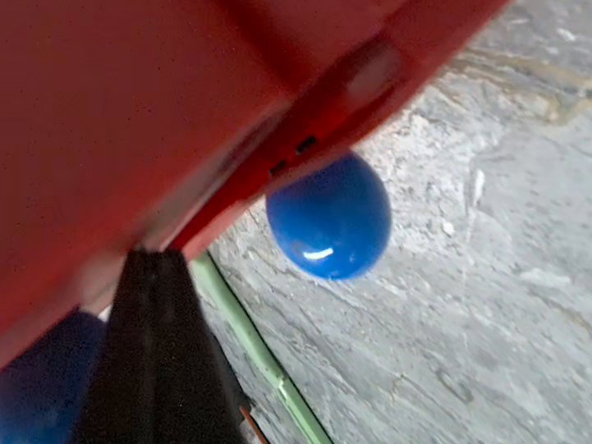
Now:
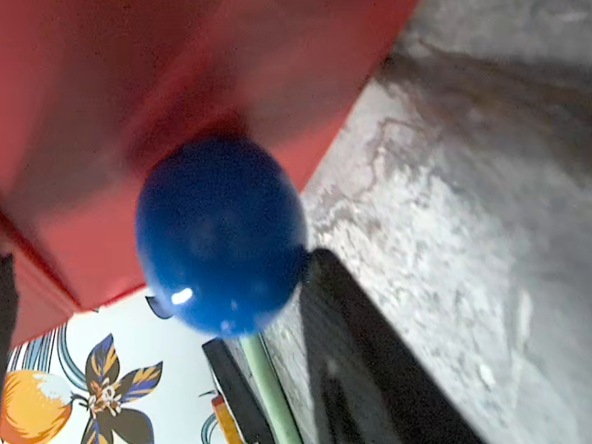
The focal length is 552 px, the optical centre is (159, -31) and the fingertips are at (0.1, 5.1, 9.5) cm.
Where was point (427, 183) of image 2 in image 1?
[408, 119]
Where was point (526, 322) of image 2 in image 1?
[480, 189]
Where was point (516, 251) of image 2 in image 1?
[476, 149]
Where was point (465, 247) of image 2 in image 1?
[437, 154]
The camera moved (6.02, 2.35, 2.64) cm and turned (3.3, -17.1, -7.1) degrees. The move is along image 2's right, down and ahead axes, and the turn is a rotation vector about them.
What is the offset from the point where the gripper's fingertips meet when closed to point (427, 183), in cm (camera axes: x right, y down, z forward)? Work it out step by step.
In image 1: (408, 119)
Lens distortion: small
Corrected for the turn = (408, 119) rotated by (-3.3, 17.1, 7.1) degrees = (624, 238)
Shift in x = 624 - 427 = 197 px
Pixels from centre = 624 - 159 = 465 px
Depth = (focal length * move right - pixels from centre * move ahead) / shift = (552 * 6.02 - 465 * 2.64) / 197 = (3323.04 - 1227.6) / 197 = 2095.44 / 197 = 10.6 cm
Right of the camera ≈ 5.2 cm
Down from the camera ≈ 3.8 cm
Offset = (right, down, depth) - fingertips = (5.2, 3.8, 10.6) - (0.1, 5.1, 9.5) = (5.1, -1.3, 1.1) cm
If I closed now, would that point be between the fingertips? no
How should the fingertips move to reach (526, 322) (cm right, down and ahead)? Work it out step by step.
In image 1: (480, 189)
Lens distortion: small
Corrected for the turn = (480, 189) rotated by (-3.3, 17.1, 7.1) degrees = (727, 355)
Shift in x = 727 - 526 = 201 px
Pixels from centre = 727 - 159 = 568 px
Depth = (focal length * move right - pixels from centre * move ahead) / shift = (552 * 6.02 - 568 * 2.64) / 201 = (3323.04 - 1499.52) / 201 = 1823.52 / 201 = 9.1 cm
Right of the camera ≈ 6.0 cm
Down from the camera ≈ 5.4 cm
Offset = (right, down, depth) - fingertips = (6.0, 5.4, 9.1) - (0.1, 5.1, 9.5) = (5.9, 0.3, -0.4) cm
If I closed now, would that point be between the fingertips? no
